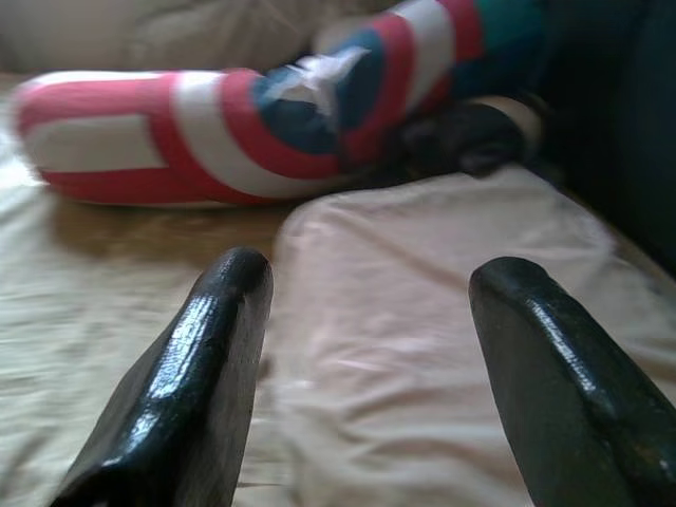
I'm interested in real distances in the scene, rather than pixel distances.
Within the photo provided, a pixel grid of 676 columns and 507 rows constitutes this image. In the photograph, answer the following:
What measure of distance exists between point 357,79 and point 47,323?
0.53 m

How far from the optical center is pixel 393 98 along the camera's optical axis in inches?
24.84

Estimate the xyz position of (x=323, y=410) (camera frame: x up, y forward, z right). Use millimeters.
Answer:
(-126, 342, -15)

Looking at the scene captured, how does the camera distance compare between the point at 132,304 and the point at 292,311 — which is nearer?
the point at 292,311

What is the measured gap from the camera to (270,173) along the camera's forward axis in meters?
0.63

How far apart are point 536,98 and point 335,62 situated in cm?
37.4

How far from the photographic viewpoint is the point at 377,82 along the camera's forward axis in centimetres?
62.3

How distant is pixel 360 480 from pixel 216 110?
507 mm

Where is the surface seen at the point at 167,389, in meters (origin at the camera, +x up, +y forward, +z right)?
(-0.018, 0.056, -0.023)

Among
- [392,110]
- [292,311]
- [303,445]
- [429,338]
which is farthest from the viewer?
[392,110]

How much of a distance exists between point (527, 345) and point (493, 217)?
18.23 inches

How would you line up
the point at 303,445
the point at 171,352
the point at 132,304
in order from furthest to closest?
the point at 132,304 > the point at 303,445 > the point at 171,352

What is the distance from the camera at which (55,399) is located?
1.451 feet

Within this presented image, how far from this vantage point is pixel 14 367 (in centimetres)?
47.3

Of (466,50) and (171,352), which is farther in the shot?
(466,50)

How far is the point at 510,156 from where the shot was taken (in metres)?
0.60

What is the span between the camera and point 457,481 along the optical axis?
280 millimetres

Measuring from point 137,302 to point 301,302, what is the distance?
24.7cm

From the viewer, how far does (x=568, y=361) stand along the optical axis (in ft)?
0.21

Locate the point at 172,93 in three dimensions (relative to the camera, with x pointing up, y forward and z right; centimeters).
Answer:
(23.1, 60.2, -24.2)

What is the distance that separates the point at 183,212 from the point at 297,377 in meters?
0.43

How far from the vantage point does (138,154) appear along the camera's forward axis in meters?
0.61

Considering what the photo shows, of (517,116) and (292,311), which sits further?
(517,116)
